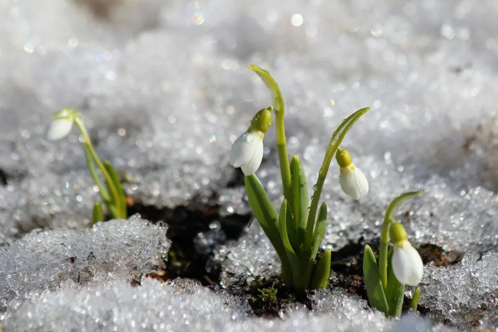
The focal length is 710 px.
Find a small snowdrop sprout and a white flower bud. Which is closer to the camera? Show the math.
Small snowdrop sprout: pixel (296, 202), depth ≈ 28.5 cm
White flower bud: pixel (407, 264), depth ≈ 24.4 cm
Comparison: 24.4 < 28.5
Answer: white flower bud
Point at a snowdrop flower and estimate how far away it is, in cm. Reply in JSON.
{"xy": [251, 144], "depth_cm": 25.2}
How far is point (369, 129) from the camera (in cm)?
40.5
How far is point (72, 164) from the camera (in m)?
0.425
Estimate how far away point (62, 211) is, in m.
0.377
